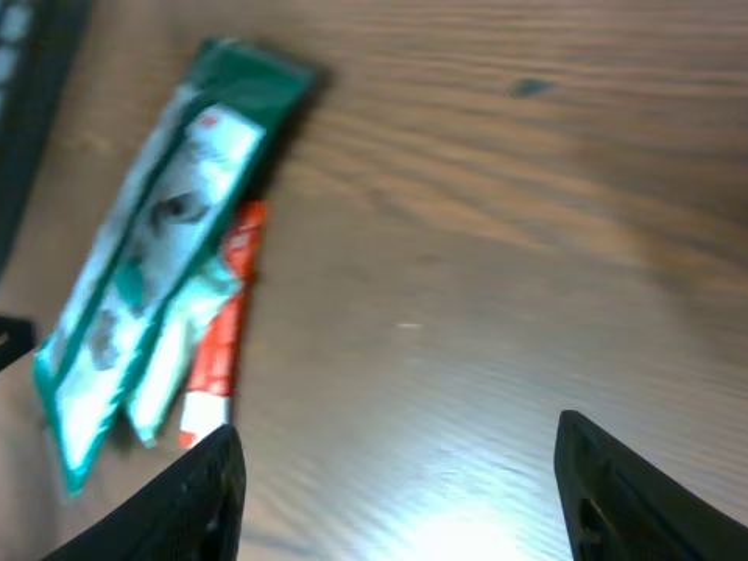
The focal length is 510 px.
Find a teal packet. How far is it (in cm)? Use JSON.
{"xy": [240, 92], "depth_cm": 31.3}
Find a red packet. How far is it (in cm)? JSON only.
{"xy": [212, 374], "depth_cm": 30.3}
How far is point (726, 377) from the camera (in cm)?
19.1
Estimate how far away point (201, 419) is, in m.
0.304
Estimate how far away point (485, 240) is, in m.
0.246
